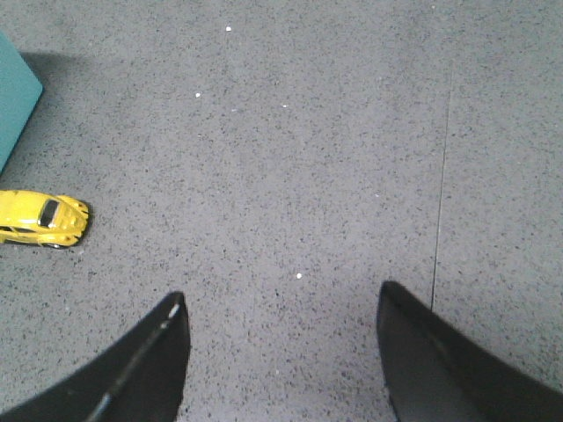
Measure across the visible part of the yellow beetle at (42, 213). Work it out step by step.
Actual span ≈ 4.5 cm
Opposite edges: (39, 244), (45, 194)
Span in the image = √((45 − 39)² + (244 − 194)²) = 50 px
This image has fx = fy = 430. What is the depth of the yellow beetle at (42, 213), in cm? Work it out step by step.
Distance from the camera = focal length × actual span / span in the image = 430 × 4.5 / 50 = 38.7 cm
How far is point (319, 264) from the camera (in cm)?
35.8
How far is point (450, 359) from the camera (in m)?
0.077
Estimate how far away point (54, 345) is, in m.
0.357
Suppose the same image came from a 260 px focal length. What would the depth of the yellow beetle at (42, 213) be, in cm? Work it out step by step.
Distance from the camera = focal length × actual span / span in the image = 260 × 4.5 / 50 = 23.4 cm
